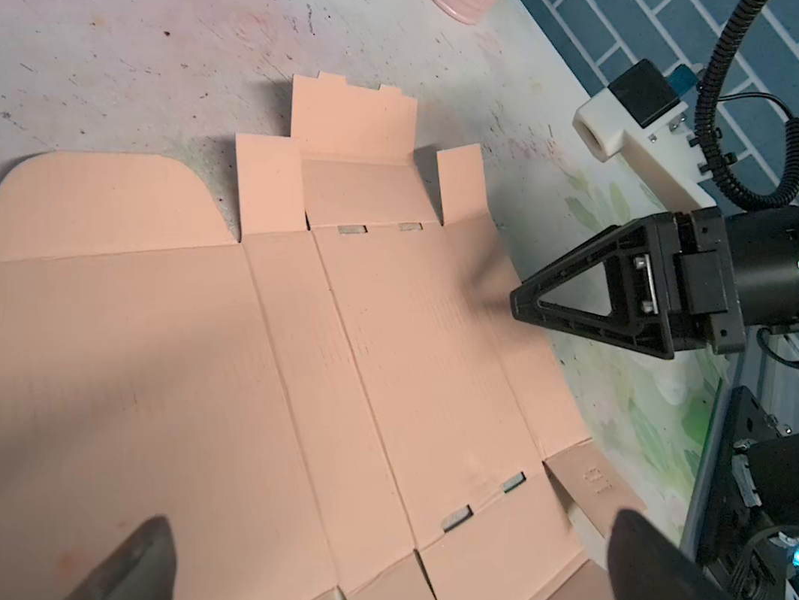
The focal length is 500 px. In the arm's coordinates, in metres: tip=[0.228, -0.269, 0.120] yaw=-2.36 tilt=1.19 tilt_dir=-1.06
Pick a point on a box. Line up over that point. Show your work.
Box: pixel (154, 376)
Going straight down, the gripper lands at: (191, 588)
Error right in the image ≈ -0.029 m
Error up in the image ≈ 0.062 m
Image right, in the arm's axes = (cos(yaw), sin(yaw)) = (cos(-2.36), sin(-2.36)) = (-0.710, -0.704)
Image up, in the arm's axes = (-sin(yaw), cos(yaw)) = (0.704, -0.710)
Move = error right * image right + error up * image up = -0.029 * (-0.710, -0.704) + 0.062 * (0.704, -0.710) = (0.064, -0.024) m
Goal = tip + move = (0.228, -0.269) + (0.064, -0.024) = (0.292, -0.293) m
Length of the move = sqrt(0.064^2 + (-0.024)^2) = 0.068 m
Lined up before moving (within 0.02 m)? 0.068 >= 0.02, so no
